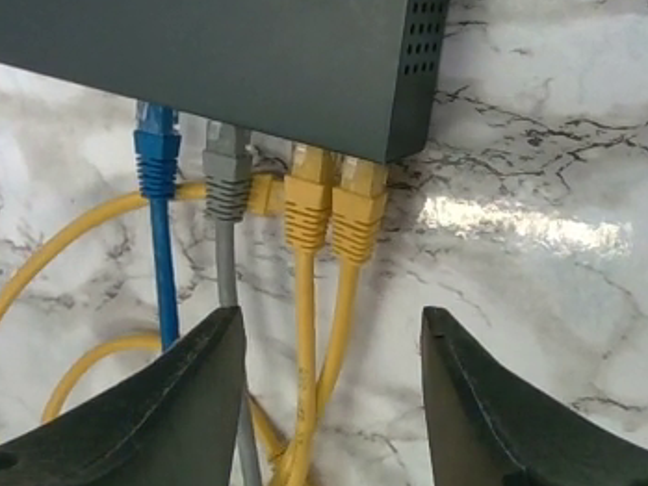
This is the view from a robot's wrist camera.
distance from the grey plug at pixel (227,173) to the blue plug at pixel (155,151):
27 millimeters.
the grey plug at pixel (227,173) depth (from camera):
222 millimeters.
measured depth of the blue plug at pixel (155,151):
231 millimeters.
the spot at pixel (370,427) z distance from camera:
251 millimeters.
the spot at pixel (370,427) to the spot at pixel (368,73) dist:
129 millimeters.
